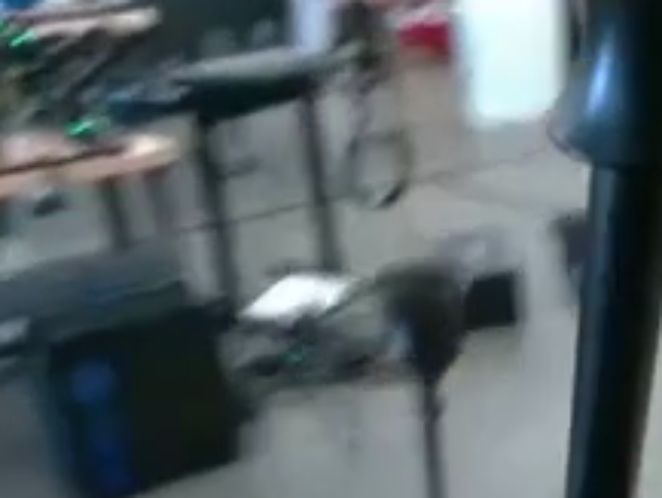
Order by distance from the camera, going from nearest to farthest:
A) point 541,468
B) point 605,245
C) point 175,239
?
1. point 605,245
2. point 541,468
3. point 175,239

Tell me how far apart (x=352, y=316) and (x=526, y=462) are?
3.759 feet

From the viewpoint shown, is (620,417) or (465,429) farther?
(465,429)

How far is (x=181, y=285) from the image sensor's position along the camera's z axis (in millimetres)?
2739

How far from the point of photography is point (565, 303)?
3.32m

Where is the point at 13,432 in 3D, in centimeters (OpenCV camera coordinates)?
(-98.7, 58.5, 324.2)

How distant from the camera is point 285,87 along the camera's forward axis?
337.4 centimetres

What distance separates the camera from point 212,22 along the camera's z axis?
3.29 metres

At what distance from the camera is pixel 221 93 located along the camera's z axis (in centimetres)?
333.4

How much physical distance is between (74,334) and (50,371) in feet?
0.35

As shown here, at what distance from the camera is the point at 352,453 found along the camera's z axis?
266.4cm

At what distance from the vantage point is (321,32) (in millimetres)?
3448

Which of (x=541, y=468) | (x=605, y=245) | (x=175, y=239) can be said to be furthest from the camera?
(x=175, y=239)

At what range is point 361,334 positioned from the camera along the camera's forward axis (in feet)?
10.97

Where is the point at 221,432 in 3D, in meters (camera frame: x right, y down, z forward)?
(-0.295, 0.506, 2.753)

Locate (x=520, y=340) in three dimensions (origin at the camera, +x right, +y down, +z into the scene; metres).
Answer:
(0.607, 0.291, 3.108)

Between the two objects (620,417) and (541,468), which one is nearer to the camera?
(620,417)

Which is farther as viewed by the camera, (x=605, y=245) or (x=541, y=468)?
(x=541, y=468)

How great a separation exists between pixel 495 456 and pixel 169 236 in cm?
118.1

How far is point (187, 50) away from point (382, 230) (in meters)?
1.19

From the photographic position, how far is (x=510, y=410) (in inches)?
106.60

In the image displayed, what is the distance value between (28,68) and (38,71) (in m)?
0.03

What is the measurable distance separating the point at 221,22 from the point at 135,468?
145.0cm
